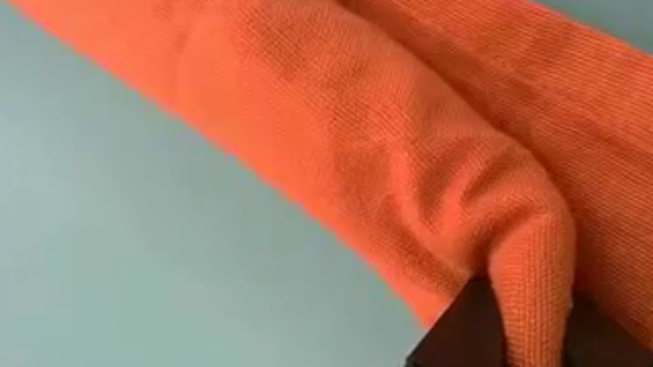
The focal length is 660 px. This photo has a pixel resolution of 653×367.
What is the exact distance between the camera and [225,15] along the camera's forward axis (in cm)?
13.5

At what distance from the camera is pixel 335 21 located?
5.04 inches

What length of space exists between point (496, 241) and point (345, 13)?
0.056m

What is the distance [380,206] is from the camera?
0.388 feet

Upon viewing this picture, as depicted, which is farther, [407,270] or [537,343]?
[407,270]

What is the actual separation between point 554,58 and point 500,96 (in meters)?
0.012

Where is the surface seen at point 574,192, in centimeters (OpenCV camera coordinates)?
(4.4, 0.2, 11.1)

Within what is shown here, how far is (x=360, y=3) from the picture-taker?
14.1 cm

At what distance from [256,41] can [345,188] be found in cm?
3.4

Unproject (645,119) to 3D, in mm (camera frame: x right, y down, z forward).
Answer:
(55, -11, 106)

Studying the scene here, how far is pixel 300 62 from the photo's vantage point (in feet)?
0.416

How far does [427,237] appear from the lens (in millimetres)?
110

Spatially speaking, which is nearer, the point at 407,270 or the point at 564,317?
the point at 564,317

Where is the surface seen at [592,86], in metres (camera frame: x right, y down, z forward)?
(0.047, -0.017, 0.112)

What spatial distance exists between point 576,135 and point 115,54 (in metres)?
0.105

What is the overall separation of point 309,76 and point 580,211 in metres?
0.055

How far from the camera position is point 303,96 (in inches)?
4.97

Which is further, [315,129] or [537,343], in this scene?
[315,129]

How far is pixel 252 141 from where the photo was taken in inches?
5.43

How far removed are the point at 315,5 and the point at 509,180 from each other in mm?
54

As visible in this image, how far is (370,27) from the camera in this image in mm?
128
